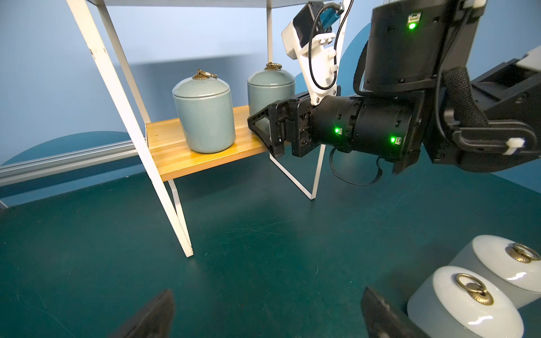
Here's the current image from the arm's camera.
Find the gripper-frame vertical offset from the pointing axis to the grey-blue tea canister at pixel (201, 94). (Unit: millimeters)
Up: 75 millimeters

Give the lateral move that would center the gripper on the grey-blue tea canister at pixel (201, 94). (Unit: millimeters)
Left: 78 millimeters

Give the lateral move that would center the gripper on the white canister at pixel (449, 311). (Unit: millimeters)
Right: 186 millimeters

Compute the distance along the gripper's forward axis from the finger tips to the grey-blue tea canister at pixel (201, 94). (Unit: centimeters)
About 18.5 centimeters

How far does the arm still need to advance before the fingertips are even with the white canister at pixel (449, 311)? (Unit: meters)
About 0.054 meters

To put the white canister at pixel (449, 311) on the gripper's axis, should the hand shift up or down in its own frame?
Down

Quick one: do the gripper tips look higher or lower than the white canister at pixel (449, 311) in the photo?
Higher

